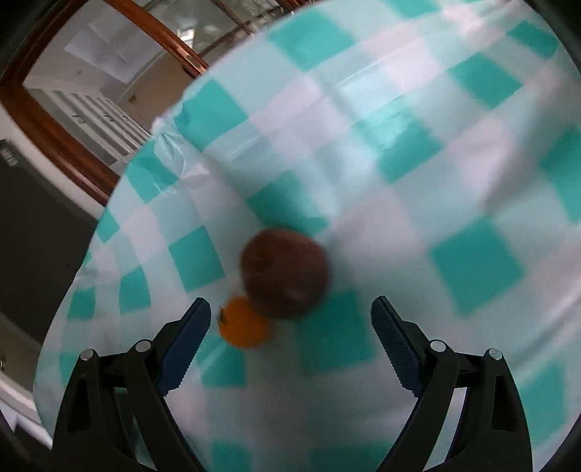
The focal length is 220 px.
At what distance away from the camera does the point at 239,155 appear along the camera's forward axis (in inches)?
6.75

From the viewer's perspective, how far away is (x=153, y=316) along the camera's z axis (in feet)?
0.702

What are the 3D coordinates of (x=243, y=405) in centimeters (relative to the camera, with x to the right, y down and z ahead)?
(-4.1, 13.8, 14.9)

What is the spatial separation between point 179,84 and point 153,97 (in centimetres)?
55.4

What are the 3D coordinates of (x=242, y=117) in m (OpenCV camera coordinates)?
(-0.041, -0.101, 0.160)

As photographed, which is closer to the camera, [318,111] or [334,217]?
[318,111]

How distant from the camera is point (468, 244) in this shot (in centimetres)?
11.5

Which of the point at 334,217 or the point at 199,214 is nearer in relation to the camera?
the point at 334,217

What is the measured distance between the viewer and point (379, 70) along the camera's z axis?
13.0 centimetres

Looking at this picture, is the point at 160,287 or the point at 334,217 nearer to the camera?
the point at 334,217

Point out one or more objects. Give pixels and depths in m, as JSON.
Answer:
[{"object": "teal-and-white checked tablecloth", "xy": [417, 153], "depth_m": 0.144}, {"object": "small orange fruit", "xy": [243, 322], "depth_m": 0.165}, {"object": "dark brown-red fruit", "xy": [284, 273], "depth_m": 0.139}]

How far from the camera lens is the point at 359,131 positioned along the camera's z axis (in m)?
0.154

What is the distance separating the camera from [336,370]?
0.422 feet

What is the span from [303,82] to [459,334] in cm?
20.3

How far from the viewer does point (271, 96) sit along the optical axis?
0.496ft

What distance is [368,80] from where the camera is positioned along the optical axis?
0.442ft

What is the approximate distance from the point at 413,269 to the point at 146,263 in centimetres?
27.8

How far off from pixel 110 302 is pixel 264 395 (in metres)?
0.243
